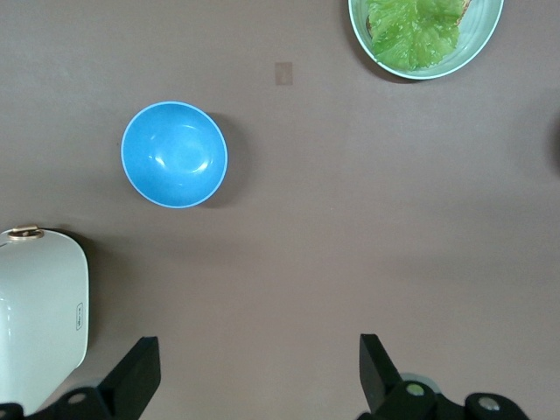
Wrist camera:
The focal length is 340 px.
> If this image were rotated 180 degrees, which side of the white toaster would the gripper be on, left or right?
Left
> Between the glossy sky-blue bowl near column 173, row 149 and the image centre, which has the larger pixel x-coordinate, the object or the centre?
The centre
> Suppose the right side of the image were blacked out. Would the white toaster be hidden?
No
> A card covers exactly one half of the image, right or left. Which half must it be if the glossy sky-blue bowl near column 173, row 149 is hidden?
Left
